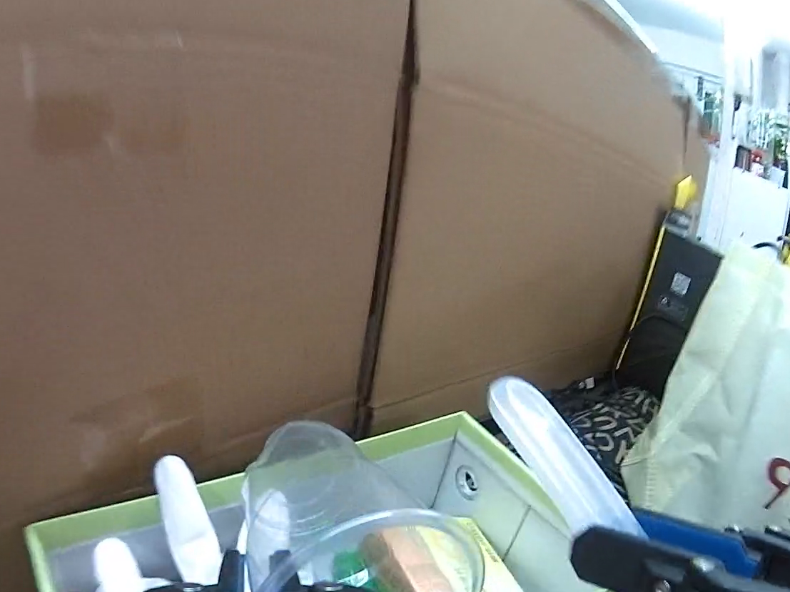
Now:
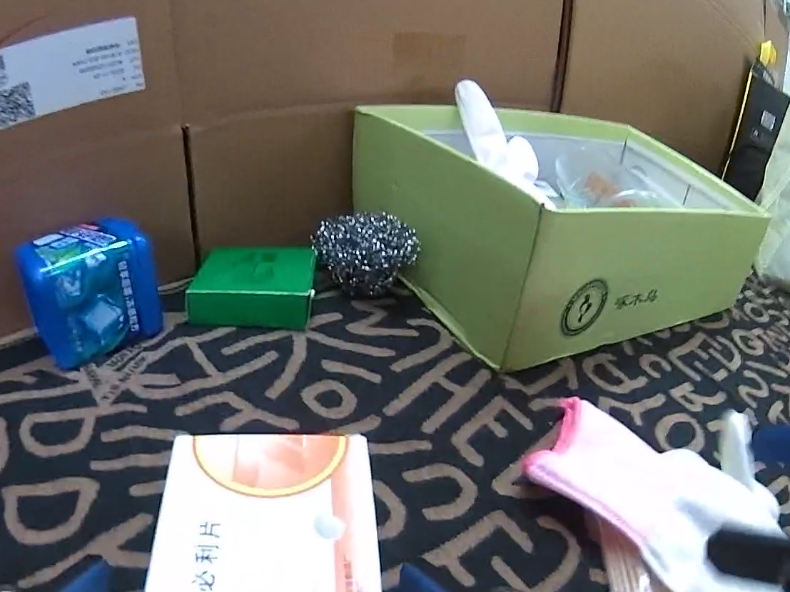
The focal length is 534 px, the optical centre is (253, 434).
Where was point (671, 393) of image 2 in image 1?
out of view
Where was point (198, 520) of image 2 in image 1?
out of view
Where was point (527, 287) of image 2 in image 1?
out of view
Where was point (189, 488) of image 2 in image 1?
out of view
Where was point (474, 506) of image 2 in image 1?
out of view
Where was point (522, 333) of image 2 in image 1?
out of view
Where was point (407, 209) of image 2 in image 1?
out of view
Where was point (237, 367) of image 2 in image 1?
out of view
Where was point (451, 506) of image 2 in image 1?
out of view
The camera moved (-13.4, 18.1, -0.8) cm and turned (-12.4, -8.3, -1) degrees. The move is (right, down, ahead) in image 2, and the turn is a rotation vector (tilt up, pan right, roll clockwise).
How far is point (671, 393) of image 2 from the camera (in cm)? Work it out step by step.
In image 1: out of view, so can't triangulate
Depth by eye ≈ 21.8 cm
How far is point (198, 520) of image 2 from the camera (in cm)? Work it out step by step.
In image 1: out of view, so can't triangulate
Depth by eye ≈ 15.0 cm
